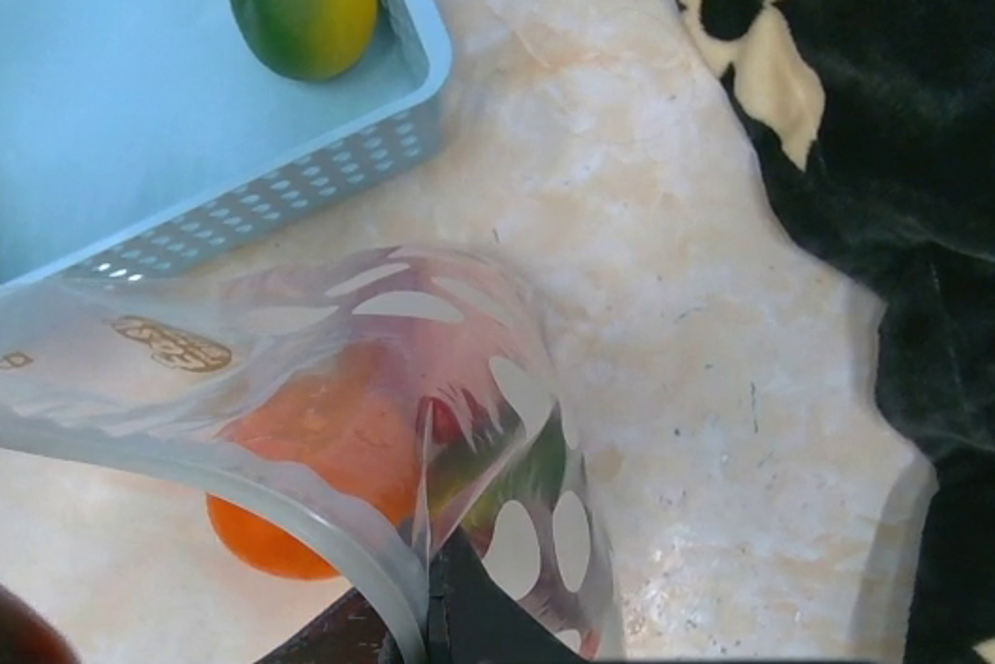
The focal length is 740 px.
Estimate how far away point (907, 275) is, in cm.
31.6
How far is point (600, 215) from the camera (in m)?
0.366
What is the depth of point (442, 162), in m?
0.372
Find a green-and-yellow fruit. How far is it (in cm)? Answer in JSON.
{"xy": [305, 10], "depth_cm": 31.6}
